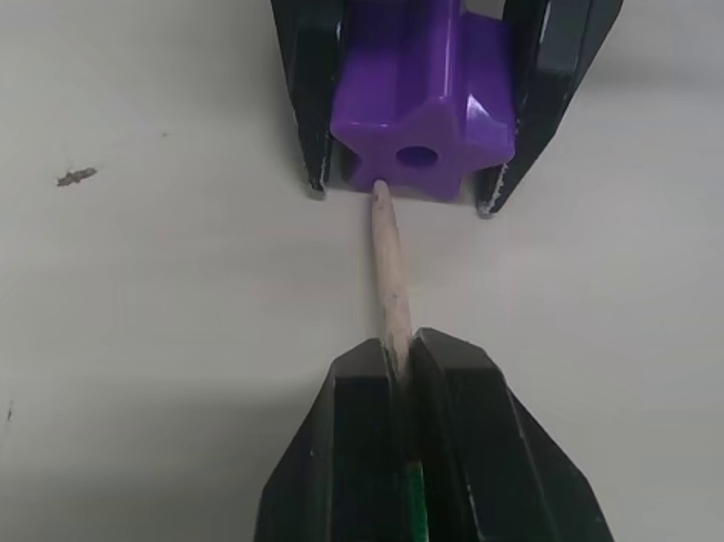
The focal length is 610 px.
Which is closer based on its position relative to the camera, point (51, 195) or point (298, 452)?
point (298, 452)

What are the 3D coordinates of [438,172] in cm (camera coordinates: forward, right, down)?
(10.7, 1.3, -1.7)

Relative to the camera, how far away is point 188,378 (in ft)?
0.325

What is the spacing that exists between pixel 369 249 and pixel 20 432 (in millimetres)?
66

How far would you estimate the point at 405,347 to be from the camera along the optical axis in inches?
3.83

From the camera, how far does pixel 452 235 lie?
0.112m

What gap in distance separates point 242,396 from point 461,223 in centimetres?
5.0

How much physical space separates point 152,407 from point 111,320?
18 millimetres

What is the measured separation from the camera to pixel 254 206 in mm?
112

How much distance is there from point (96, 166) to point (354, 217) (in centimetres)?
5.1

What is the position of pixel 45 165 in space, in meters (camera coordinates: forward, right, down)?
(0.116, -0.061, -0.020)

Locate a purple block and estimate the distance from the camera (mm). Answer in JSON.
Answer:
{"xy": [423, 123], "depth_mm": 96}

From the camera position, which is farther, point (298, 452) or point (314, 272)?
point (314, 272)

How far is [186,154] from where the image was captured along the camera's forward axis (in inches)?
4.56

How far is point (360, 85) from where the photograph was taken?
100 mm

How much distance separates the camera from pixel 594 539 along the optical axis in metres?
0.059

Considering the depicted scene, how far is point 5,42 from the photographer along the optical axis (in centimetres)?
12.7
